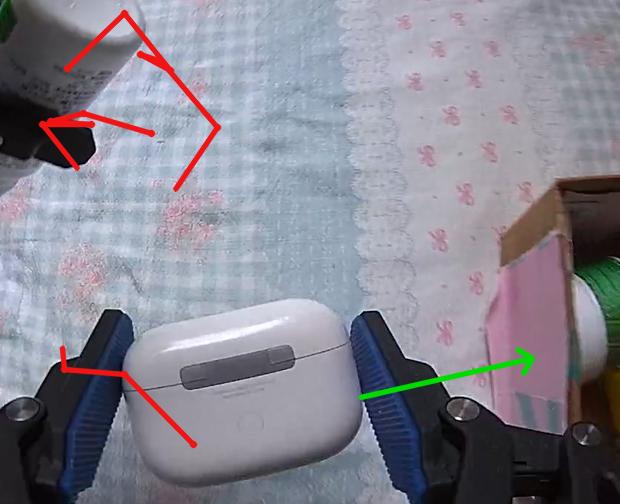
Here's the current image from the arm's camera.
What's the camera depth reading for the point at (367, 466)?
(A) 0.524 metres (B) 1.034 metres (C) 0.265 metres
(C)
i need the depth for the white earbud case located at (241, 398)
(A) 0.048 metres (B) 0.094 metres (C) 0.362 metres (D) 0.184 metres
(B)
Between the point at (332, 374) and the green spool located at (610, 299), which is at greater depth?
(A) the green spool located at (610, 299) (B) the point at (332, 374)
(A)
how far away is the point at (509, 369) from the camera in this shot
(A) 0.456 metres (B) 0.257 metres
(B)
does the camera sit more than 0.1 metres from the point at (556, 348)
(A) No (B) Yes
(B)
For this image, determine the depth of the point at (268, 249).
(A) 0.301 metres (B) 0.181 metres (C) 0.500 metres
(A)
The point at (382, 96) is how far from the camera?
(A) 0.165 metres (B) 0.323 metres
(B)
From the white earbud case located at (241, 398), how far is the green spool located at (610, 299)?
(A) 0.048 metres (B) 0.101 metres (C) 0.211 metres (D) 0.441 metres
(C)
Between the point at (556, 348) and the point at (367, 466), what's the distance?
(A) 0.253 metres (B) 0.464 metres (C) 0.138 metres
(C)
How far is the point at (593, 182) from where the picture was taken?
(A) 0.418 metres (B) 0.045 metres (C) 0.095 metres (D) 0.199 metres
(D)
